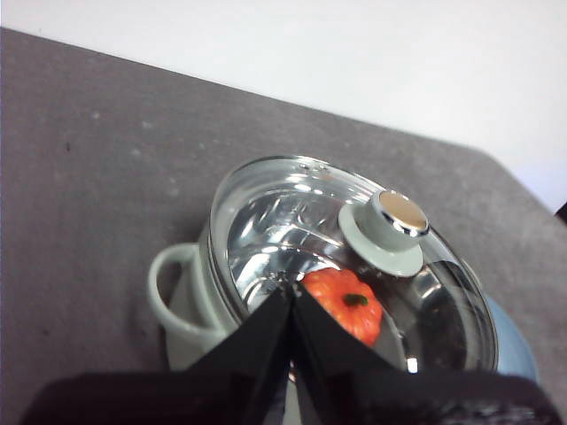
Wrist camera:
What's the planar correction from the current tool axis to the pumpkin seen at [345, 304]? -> right 43 mm, then down 107 mm
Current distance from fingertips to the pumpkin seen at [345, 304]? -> 195 mm
